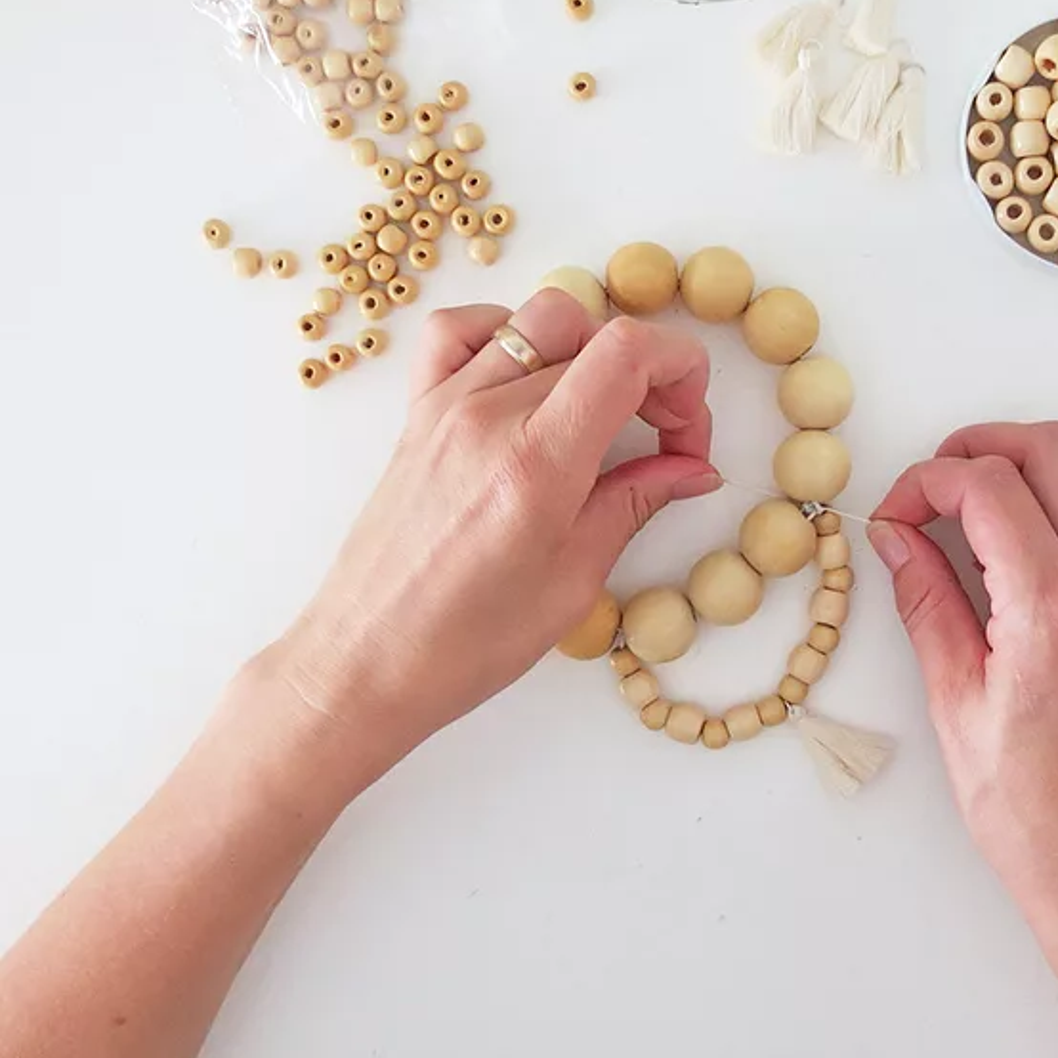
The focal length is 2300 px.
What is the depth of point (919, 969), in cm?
60.5
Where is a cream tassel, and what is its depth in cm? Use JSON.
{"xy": [797, 107], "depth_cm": 61.7}
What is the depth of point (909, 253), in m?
0.62
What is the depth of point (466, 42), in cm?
63.6
